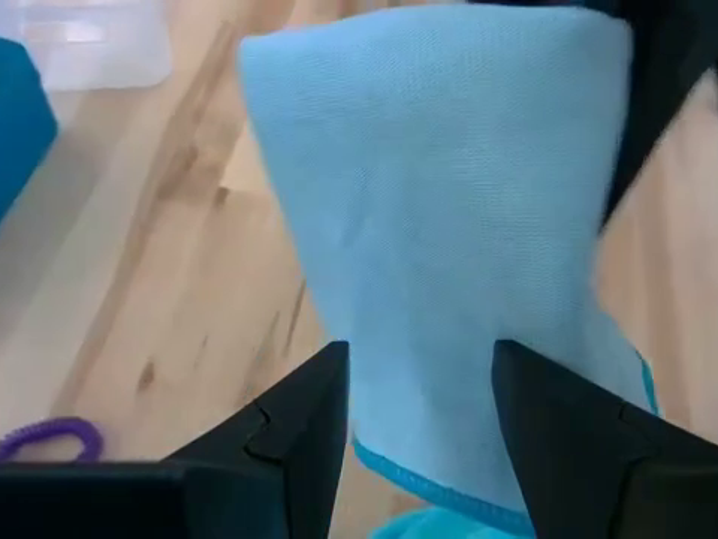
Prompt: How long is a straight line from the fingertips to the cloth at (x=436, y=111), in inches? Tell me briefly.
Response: Something like 2.1 inches.

